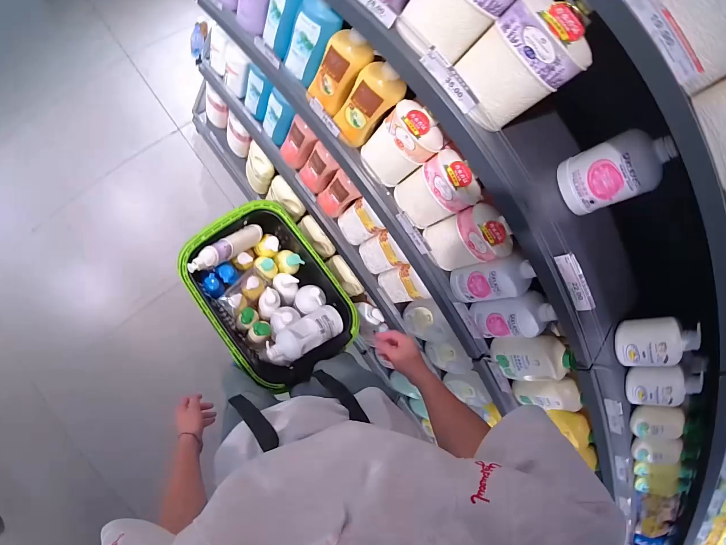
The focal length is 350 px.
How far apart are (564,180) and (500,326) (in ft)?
1.103

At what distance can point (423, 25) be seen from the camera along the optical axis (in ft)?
1.294

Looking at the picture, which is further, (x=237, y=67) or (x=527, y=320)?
(x=237, y=67)

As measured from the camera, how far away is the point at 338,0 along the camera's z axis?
0.443 meters

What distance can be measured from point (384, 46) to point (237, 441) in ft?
2.167

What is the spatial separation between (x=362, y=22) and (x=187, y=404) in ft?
2.469

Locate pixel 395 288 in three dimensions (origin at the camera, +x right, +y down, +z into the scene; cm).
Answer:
(9.7, 4.6, 102.5)

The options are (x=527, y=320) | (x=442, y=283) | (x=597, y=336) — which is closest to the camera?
(x=597, y=336)

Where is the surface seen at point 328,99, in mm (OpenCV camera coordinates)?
(-58, -363, 672)

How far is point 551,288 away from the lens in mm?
503

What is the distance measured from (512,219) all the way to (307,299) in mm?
686

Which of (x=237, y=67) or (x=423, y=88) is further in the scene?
(x=237, y=67)

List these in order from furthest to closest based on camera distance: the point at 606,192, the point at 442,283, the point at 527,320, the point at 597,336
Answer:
the point at 442,283 → the point at 527,320 → the point at 597,336 → the point at 606,192

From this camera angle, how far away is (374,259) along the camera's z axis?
3.371 feet

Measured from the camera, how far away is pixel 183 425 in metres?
0.541

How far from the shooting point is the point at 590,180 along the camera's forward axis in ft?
1.490

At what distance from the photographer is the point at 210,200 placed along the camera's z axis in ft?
5.034

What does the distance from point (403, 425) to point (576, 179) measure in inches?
18.81

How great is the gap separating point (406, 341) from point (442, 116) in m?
0.419

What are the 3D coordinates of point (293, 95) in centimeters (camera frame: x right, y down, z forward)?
(-14.4, -40.8, 72.5)

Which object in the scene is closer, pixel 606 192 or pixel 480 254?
pixel 606 192

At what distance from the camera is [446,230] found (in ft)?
2.383

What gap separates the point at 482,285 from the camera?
699 millimetres
